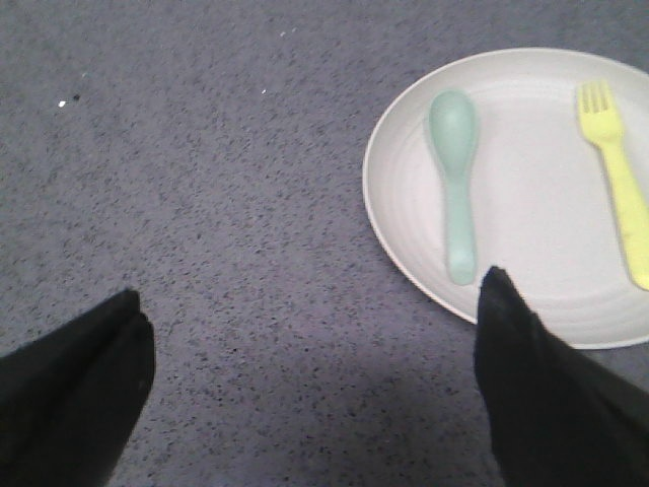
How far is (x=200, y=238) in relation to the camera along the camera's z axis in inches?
14.50

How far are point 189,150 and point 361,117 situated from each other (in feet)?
0.480

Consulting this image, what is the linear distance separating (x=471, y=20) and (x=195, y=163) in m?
0.274

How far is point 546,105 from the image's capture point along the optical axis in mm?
374

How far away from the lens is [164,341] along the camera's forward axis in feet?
1.080

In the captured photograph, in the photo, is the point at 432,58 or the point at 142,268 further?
the point at 432,58

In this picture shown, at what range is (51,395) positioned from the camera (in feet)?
0.228

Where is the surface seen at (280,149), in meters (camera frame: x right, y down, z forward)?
(-0.037, -0.058, 0.402)

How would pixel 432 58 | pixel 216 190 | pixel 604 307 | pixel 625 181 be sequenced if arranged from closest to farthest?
pixel 604 307 < pixel 625 181 < pixel 216 190 < pixel 432 58

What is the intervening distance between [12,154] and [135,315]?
0.436 metres

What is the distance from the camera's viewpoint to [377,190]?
1.114ft

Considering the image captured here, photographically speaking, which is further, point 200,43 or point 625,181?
point 200,43

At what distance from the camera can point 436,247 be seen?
0.331 metres

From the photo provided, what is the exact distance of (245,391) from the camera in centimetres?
30.4

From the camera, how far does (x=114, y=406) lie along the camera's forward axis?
86mm

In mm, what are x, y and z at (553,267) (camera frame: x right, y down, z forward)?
(143, 29, 315)

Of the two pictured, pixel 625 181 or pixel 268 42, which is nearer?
pixel 625 181

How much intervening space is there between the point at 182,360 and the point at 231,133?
0.192 m

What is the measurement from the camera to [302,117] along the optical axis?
0.417 m

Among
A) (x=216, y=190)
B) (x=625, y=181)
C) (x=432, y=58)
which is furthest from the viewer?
(x=432, y=58)

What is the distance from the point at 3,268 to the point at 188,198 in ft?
0.484

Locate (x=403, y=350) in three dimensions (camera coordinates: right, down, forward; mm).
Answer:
(47, 78, 302)

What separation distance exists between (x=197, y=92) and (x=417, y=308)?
281 millimetres
